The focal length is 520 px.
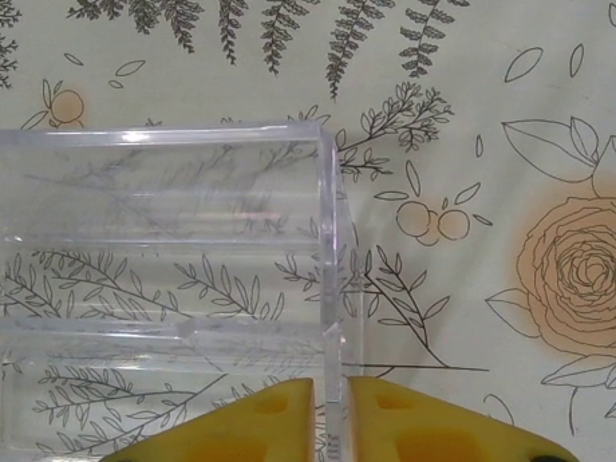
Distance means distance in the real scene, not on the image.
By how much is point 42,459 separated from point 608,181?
17.3 cm

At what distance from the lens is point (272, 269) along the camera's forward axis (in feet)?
0.471

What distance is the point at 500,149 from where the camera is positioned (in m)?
0.135

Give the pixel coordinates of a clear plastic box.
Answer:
(122,300)

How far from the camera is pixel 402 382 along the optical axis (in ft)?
0.455

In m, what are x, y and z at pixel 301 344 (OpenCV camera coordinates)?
(-0.001, 0.029, 0.137)

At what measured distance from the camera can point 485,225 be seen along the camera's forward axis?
0.135 meters

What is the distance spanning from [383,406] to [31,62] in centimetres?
14.3

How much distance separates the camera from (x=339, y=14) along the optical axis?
0.463 feet

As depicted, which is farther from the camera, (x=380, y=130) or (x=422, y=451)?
(x=380, y=130)

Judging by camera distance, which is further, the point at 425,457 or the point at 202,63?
the point at 202,63

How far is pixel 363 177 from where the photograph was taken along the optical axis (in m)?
0.140

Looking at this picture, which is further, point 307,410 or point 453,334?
point 453,334

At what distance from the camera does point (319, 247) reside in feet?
0.439

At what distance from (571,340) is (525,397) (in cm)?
1.9

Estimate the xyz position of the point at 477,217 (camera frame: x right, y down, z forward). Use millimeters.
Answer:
(44, -4, 136)

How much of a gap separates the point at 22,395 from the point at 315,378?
0.283 feet

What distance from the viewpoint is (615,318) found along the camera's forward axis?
0.428 feet
